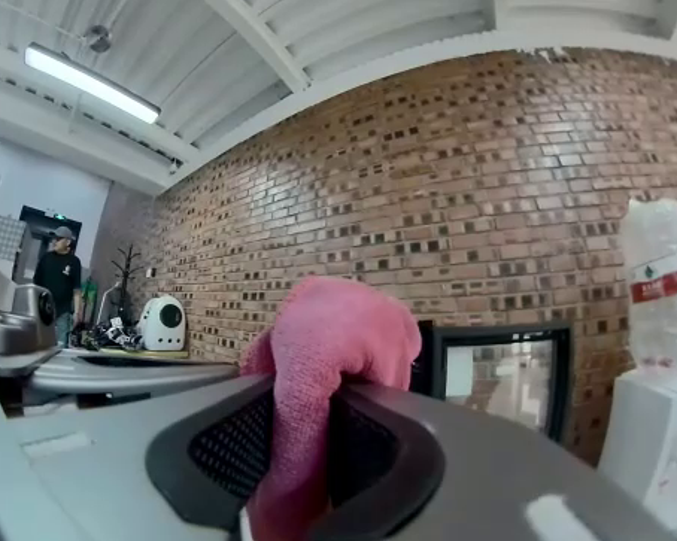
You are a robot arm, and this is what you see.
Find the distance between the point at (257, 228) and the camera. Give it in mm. about 1314 millimeters
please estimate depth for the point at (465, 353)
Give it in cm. about 46.4 centimeters
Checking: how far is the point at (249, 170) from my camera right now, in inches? about 57.5 inches
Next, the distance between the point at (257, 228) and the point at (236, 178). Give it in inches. about 21.8 inches
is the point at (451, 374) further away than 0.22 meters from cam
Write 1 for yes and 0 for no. 1
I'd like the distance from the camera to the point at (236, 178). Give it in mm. about 1512 millimeters
